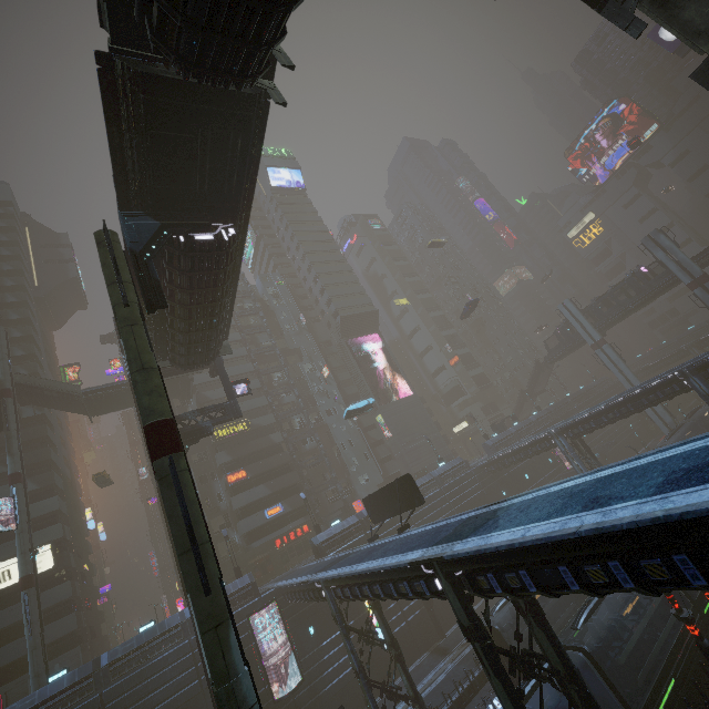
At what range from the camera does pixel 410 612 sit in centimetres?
3603

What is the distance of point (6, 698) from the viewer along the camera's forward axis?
30.9 meters

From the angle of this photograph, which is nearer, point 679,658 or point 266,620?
point 679,658

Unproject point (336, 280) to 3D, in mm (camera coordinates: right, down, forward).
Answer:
(-3658, -14742, 70938)

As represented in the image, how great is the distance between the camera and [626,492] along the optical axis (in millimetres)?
8156

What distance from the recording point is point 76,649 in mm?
34000

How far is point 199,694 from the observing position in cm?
2753

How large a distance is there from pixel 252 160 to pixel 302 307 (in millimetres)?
57251

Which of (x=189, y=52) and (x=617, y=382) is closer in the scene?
(x=189, y=52)

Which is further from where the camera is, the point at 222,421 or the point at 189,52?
the point at 222,421

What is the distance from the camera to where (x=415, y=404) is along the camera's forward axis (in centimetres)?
6531

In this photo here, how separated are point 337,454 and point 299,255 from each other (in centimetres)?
4116

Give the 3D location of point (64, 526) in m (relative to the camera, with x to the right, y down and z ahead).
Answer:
(-32.23, 19.16, 39.44)

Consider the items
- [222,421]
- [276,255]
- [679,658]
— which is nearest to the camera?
[679,658]

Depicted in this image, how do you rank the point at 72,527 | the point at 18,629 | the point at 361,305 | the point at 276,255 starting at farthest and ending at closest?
the point at 276,255 > the point at 361,305 > the point at 72,527 > the point at 18,629

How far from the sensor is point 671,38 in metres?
50.1

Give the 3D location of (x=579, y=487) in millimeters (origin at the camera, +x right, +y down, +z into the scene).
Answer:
(6707, 3972, 10547)

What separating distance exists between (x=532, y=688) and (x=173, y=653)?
2716 cm

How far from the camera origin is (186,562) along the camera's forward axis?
8.81m

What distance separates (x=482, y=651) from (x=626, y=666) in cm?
1299

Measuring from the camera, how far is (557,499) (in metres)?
10.7

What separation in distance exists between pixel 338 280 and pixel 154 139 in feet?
192

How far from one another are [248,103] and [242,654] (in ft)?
58.8
